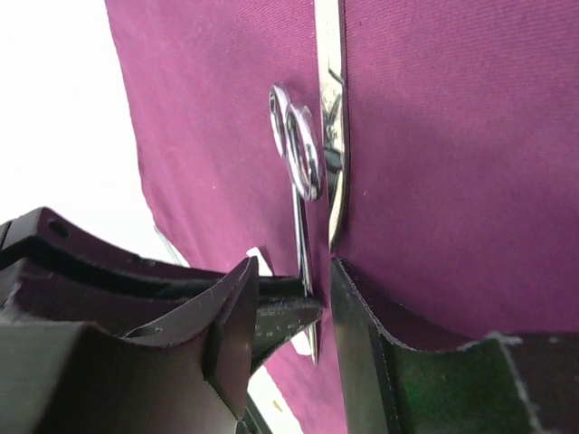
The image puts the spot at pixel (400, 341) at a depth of 0.06 meters.
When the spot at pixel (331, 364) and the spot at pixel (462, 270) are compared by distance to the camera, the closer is the spot at pixel (462, 270).
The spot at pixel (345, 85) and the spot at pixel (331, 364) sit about 0.14 meters from each other.
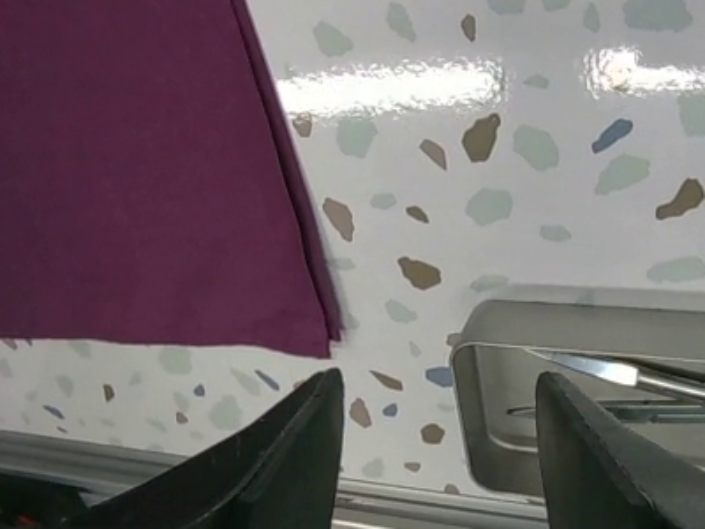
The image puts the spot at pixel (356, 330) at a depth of 0.33 meters.
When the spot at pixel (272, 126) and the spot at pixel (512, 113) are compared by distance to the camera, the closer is the spot at pixel (512, 113).
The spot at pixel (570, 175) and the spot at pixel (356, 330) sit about 0.13 meters from each other.
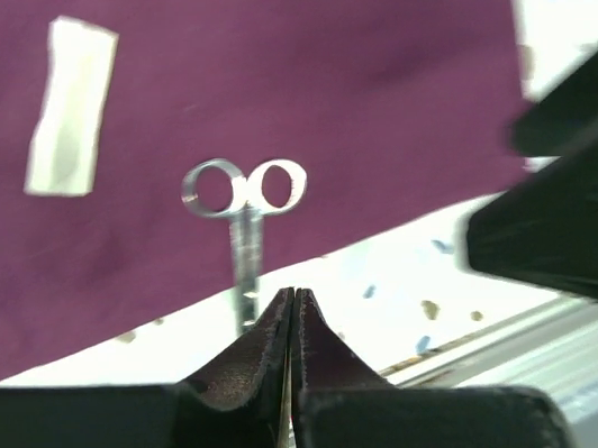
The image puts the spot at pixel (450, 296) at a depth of 0.28 meters.
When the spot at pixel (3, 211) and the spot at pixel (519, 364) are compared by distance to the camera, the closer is the spot at pixel (3, 211).
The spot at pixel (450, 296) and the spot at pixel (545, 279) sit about 0.19 meters from each other.
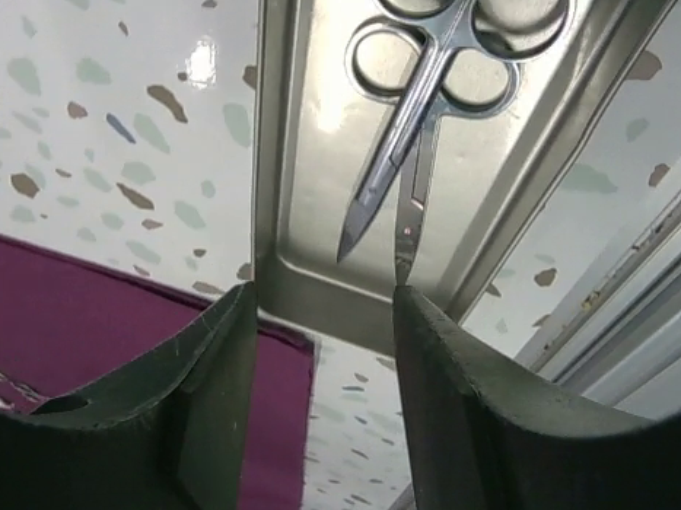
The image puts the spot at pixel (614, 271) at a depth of 0.24 meters.
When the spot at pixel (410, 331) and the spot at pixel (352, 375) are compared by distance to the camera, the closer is the spot at pixel (410, 331).
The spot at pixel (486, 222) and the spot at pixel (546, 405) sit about 0.15 meters from each other.
